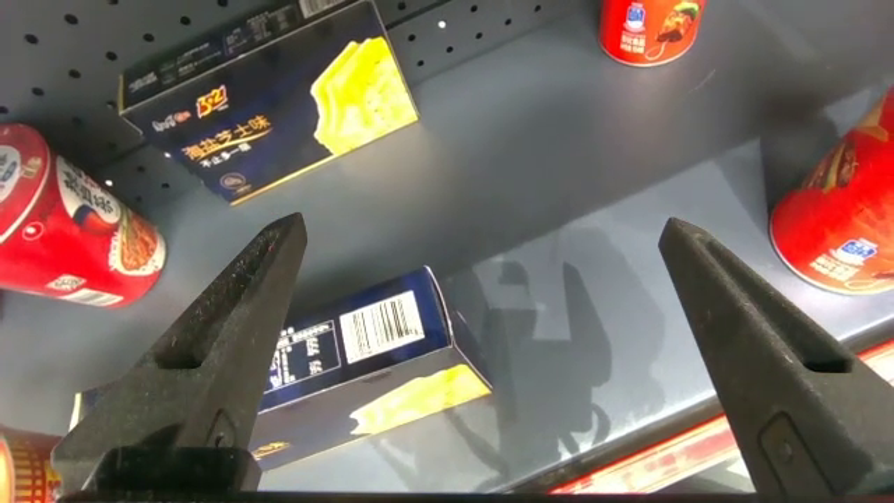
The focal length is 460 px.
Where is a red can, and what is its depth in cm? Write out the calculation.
Pixel: (650, 27)
Edge pixels: (601, 33), (696, 33)
Size in pixels = 696 - 601 = 95 px
Physical size ≈ 6.1 cm
Distance from the camera = focal length · physical size / size in pixels = 460 · 6.1 / 95 = 29.5 cm
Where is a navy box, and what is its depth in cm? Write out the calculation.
Pixel: (277, 91)
Edge pixels: (155, 146), (386, 39)
Size in pixels = √((386 - 155)² + (146 - 39)²) = 255 px
Physical size ≈ 15.8 cm
Distance from the camera = focal length · physical size / size in pixels = 460 · 15.8 / 255 = 28.5 cm
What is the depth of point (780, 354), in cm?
7.9
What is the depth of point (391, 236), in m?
0.31
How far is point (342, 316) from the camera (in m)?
0.17
